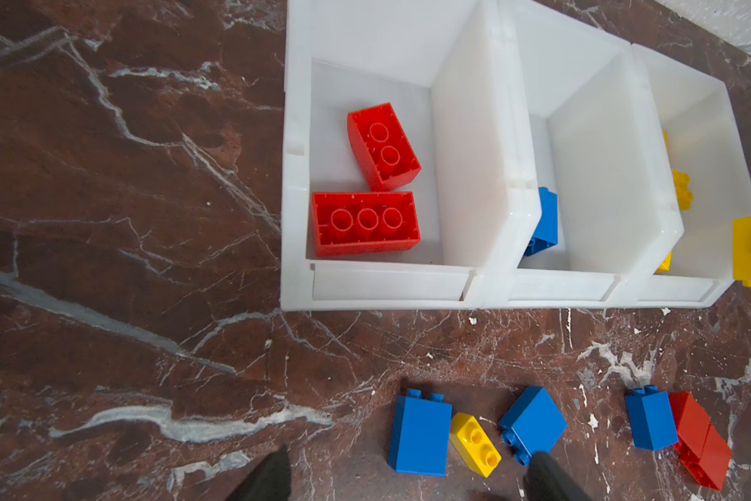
Tell me how wide one of the loose bricks is.

34 mm.

the depth at the loose bricks?

197 mm.

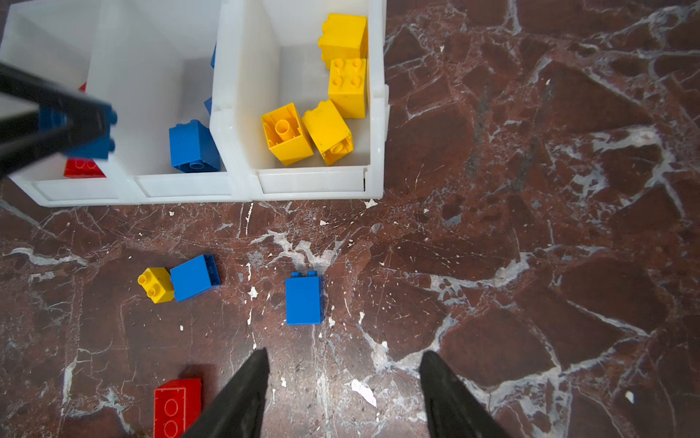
Tell me how wide the loose blue lego is.

34 mm.

the depth at the loose blue lego?

221 mm.

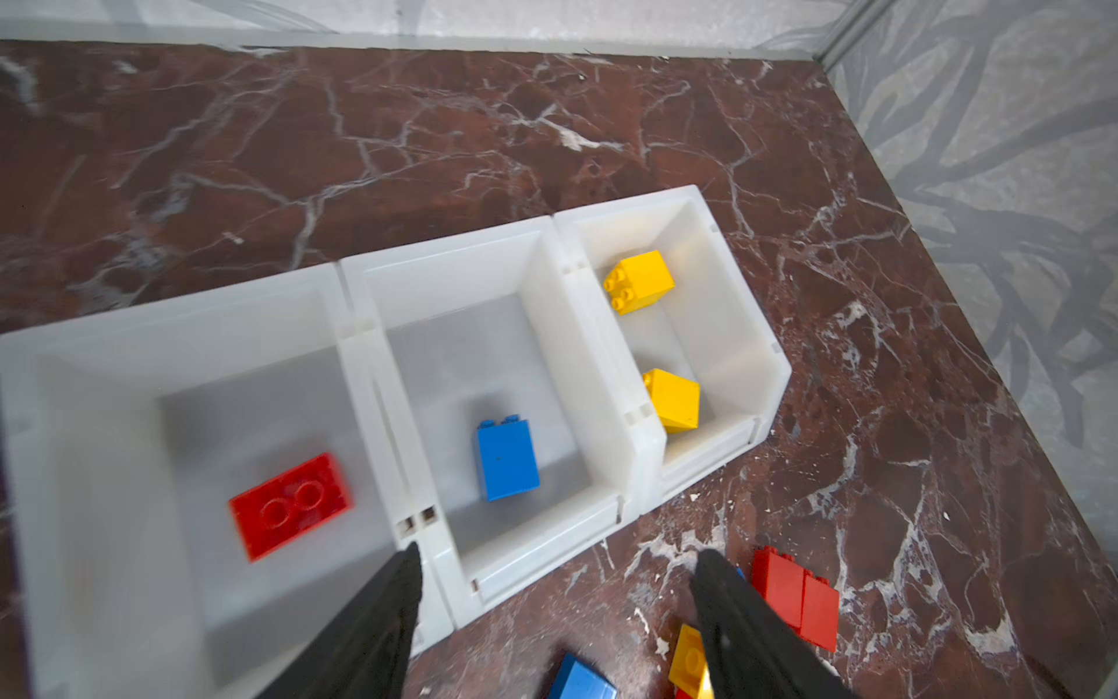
Tell me how wide the red lego at [290, 505] is.

31 mm.

the depth at the blue lego at [507, 461]?

231 mm.

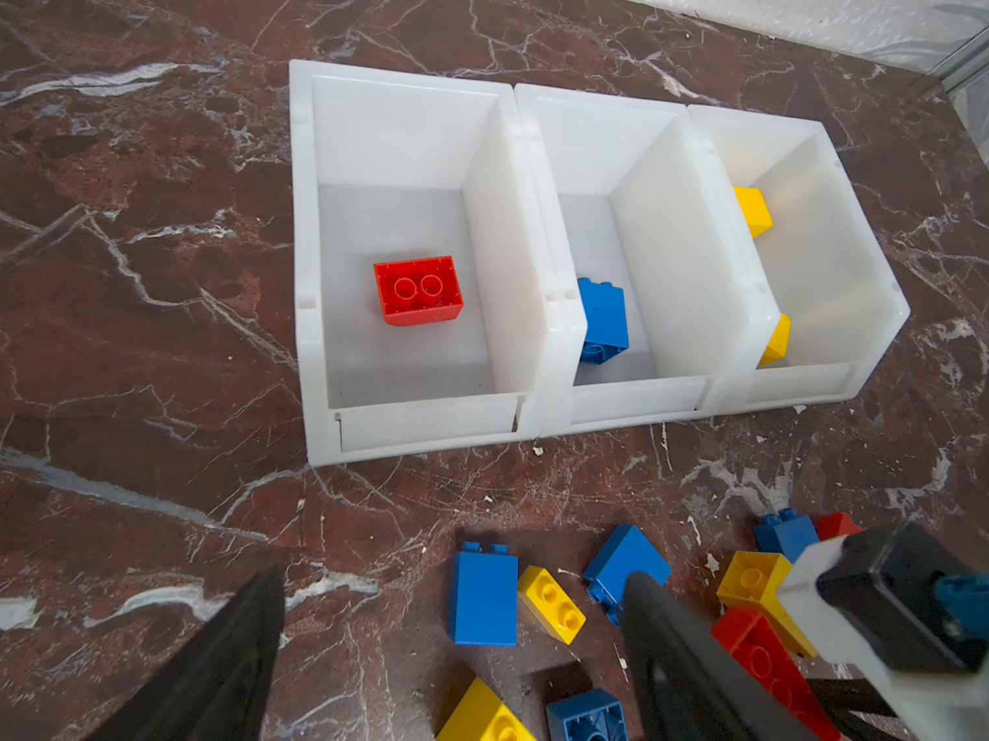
Tell me how wide the white bins is.

184 mm.

the depth at the white bins?

185 mm.

